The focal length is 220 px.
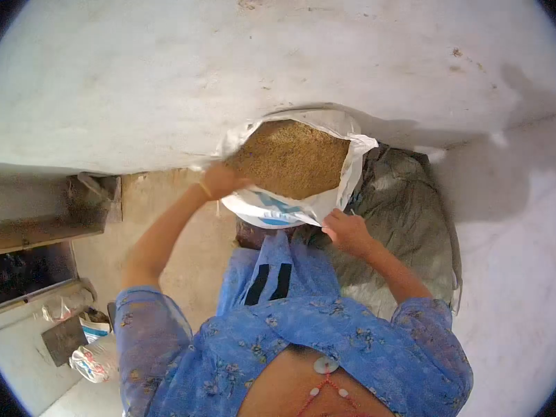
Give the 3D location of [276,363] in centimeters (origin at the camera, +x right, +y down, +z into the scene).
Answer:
(-0.3, 16.8, 18.8)

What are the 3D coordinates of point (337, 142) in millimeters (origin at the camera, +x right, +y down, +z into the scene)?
(168, -187, 568)

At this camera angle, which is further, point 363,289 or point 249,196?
point 363,289

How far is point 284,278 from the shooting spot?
1.779ft

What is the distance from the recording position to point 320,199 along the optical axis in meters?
0.54

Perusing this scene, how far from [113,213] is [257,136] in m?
1.81

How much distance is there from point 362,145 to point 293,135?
183 mm

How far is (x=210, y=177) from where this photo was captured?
44.7 centimetres

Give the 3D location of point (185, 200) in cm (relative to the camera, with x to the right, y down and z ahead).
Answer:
(-18.2, -1.6, 39.3)

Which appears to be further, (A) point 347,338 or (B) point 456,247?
(B) point 456,247

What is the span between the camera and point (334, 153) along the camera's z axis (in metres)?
0.56

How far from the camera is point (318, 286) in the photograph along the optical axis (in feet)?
1.81

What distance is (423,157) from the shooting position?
3.129 ft

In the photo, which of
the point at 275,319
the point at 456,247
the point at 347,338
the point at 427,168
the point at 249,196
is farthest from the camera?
the point at 427,168

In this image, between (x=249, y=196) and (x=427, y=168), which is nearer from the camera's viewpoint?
(x=249, y=196)

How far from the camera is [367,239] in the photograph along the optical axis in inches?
15.85

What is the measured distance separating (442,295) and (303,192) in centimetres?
81.2

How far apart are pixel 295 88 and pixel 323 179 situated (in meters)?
0.25

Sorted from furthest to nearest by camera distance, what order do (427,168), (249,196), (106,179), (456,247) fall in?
(106,179), (427,168), (456,247), (249,196)

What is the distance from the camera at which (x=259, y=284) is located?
54.2cm

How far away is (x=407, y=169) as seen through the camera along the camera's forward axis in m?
0.96

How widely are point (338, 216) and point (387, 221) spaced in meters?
0.67

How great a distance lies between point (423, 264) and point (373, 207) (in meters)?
0.38
